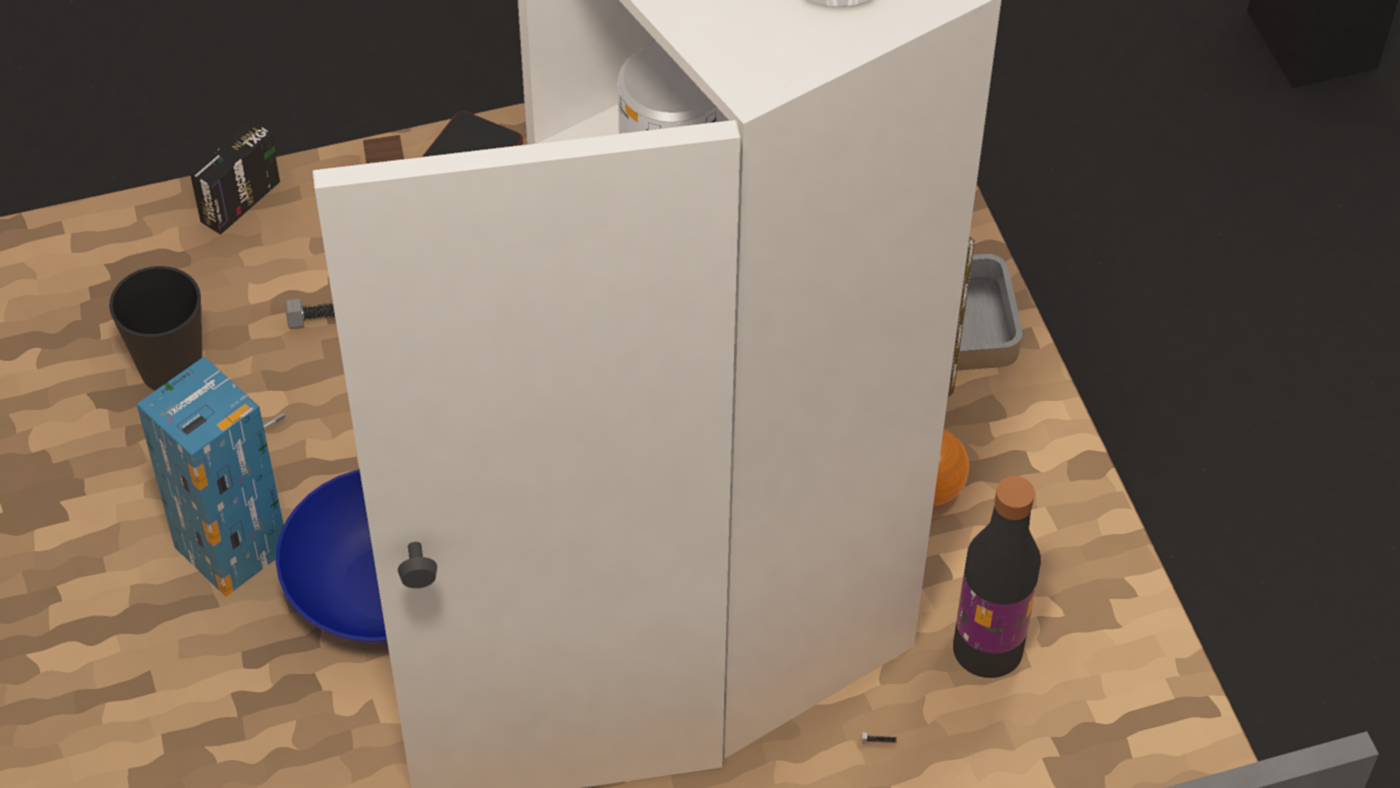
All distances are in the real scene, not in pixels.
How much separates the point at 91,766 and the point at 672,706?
489 millimetres

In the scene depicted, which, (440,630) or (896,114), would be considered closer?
(896,114)

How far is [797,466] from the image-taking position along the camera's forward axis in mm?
1951

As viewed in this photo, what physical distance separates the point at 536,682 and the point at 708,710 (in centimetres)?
15.5

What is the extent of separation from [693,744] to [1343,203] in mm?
1864

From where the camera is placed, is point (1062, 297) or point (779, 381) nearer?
point (779, 381)

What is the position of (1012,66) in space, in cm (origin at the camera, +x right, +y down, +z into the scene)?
(44.7, -46.8, 387.7)

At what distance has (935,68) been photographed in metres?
1.69

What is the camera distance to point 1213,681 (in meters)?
2.27

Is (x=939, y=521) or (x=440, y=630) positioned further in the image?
(x=939, y=521)

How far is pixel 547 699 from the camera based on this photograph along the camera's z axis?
208.7 cm

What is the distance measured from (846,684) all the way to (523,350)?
2.100 feet

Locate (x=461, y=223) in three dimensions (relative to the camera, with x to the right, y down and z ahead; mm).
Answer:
(-143, -102, 1629)

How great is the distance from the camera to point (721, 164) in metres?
1.62

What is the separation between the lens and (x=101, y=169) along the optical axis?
3746mm

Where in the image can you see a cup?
[159,321]

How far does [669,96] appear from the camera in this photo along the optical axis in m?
1.82

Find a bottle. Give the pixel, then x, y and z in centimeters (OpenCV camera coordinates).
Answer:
(999, 585), at (23.9, 15.3, 216.4)

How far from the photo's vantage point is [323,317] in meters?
2.49
